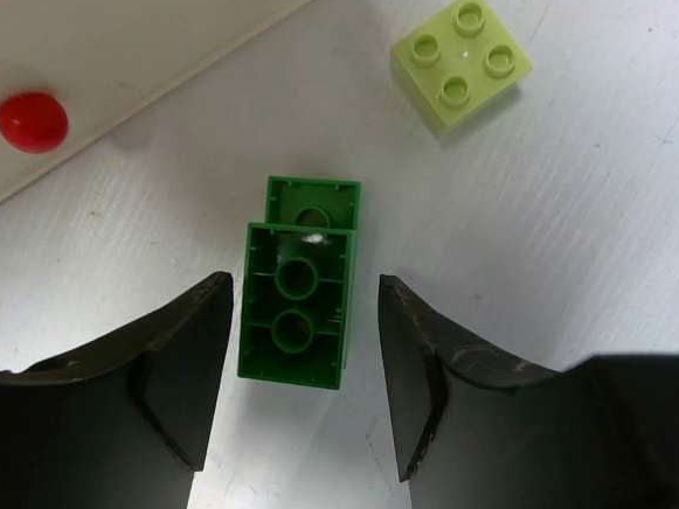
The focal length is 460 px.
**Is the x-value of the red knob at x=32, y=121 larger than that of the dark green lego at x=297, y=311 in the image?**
no

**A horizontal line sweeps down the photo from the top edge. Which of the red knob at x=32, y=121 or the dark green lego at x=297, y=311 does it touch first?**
the red knob

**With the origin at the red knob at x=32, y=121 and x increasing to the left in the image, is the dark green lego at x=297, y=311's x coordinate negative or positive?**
negative

